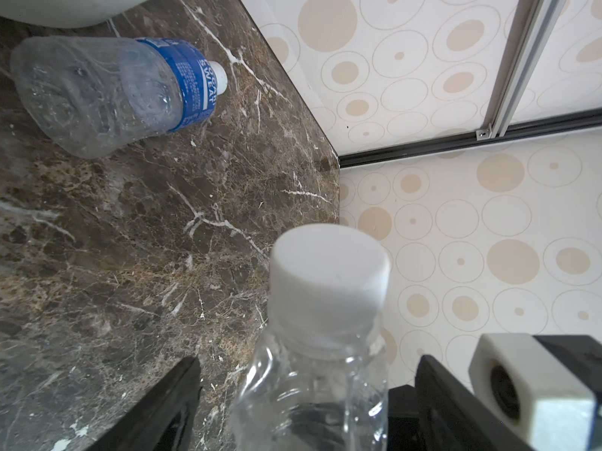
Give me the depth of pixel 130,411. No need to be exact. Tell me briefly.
Somewhere near 67 mm.
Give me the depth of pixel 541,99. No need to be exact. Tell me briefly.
Somewhere near 566 mm.
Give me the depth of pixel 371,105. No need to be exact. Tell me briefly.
Somewhere near 631 mm.
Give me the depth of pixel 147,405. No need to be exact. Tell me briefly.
Somewhere near 69 mm.
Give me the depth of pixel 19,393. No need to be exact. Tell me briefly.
Somewhere near 154 mm.
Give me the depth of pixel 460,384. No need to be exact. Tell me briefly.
Somewhere near 75 mm.
